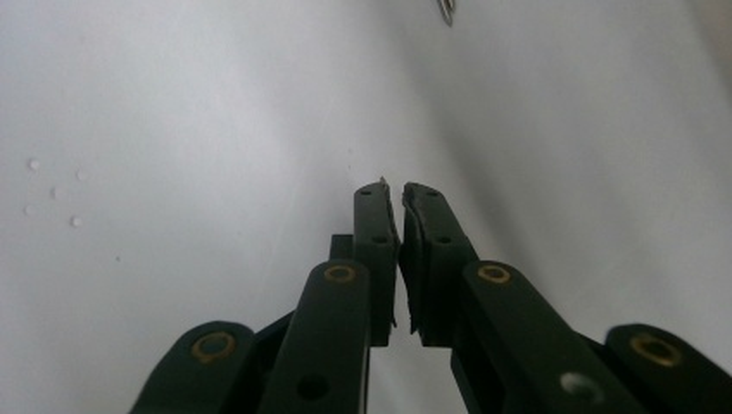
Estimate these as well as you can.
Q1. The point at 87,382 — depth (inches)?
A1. 4.7 inches

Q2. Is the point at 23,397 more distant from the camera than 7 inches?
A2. nope

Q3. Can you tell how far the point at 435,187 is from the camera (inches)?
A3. 5.1 inches

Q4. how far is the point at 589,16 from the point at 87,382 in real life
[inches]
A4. 8.4 inches

